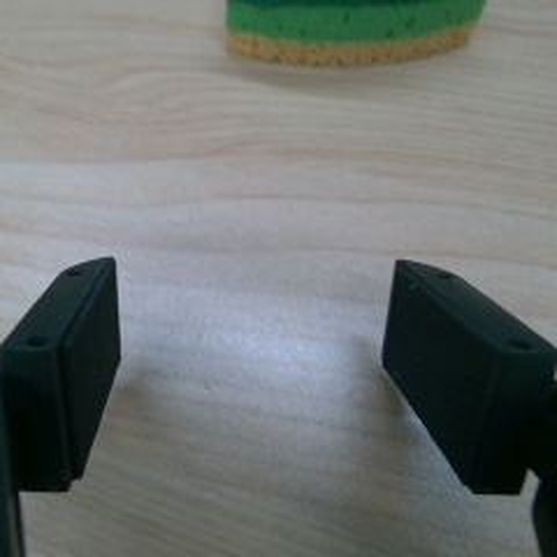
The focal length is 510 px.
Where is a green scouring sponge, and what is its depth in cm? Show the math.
Pixel: (293, 31)
Endpoints: (228, 32), (469, 32)
Span in pixels = 469 - 228 = 241 px
Physical span: about 7.6 cm
Depth = focal length * physical span / span in pixels = 510 * 7.6 / 241 = 16.1 cm
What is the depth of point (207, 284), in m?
0.12
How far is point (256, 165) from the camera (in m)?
0.14
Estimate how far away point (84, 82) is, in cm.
16.1
